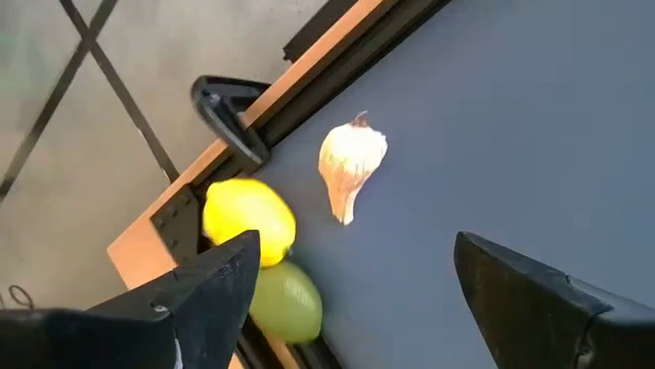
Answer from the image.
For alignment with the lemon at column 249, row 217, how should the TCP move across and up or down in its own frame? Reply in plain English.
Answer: To center the lemon at column 249, row 217 on the tool axis, the gripper moves 6.2 cm to the left and 3.4 cm down.
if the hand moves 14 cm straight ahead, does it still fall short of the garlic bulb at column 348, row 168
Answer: No
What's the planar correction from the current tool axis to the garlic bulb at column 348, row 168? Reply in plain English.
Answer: Getting the TCP in line with the garlic bulb at column 348, row 168 takes 0.0 cm to the left and 0.2 cm up.
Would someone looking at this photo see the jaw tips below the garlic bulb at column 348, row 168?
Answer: Yes.
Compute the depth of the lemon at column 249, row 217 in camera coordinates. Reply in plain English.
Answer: From the viewpoint of this photo, the lemon at column 249, row 217 is 21.0 cm away.
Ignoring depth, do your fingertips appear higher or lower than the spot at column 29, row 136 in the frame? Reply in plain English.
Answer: In the frame, the fingertips appear lower than the spot at column 29, row 136.
